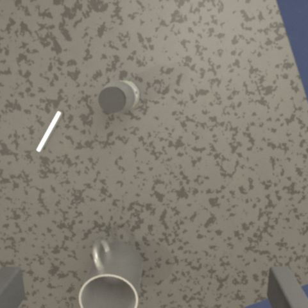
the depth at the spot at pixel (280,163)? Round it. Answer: About 0.48 metres from the camera.
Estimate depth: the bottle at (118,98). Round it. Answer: It's about 0.34 metres away.
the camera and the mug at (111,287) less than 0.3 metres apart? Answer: no
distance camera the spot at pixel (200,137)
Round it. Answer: Roughly 0.47 metres from the viewpoint.
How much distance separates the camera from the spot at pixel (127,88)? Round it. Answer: 0.37 metres.
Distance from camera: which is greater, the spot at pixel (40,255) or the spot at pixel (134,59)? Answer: Probably the spot at pixel (40,255).
